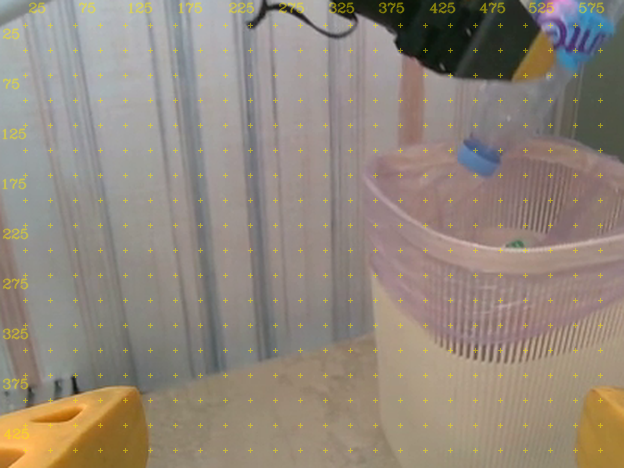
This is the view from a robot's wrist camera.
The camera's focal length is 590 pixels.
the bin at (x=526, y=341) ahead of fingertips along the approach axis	28.3 centimeters
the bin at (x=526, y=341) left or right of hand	right
